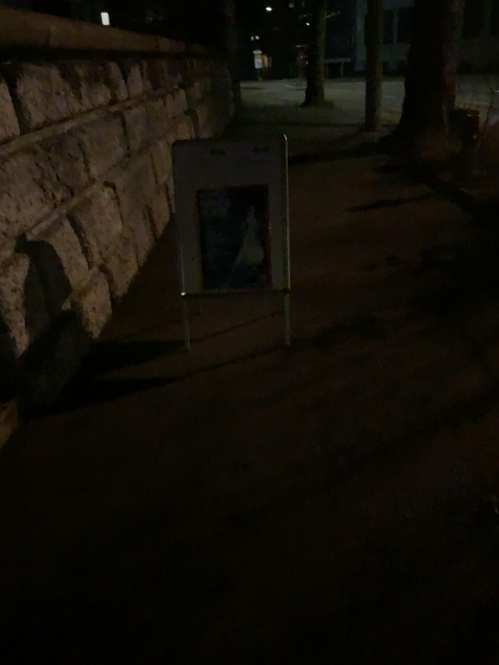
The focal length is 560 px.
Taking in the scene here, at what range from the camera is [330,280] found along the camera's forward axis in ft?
14.1

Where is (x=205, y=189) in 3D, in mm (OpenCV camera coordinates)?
(-244, -770, 3148)

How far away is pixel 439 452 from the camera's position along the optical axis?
2.28m

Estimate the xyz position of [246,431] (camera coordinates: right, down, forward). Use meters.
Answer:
(-0.01, 0.48, 2.51)

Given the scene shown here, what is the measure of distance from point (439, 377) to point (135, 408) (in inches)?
61.3

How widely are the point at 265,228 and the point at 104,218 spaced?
1392mm

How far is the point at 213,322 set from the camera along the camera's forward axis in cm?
370

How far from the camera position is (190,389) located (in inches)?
114

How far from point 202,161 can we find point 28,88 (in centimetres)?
99

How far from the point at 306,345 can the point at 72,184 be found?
5.66 ft

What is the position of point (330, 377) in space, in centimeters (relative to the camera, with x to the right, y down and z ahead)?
(43, 27, 295)

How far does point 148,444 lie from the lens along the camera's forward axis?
246cm

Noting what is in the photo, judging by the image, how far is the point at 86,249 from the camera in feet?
11.5

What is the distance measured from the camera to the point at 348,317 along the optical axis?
366 centimetres

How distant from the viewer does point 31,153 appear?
9.36ft

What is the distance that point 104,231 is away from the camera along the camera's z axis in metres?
3.92

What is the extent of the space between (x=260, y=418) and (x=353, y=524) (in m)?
0.79

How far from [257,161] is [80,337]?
143 cm
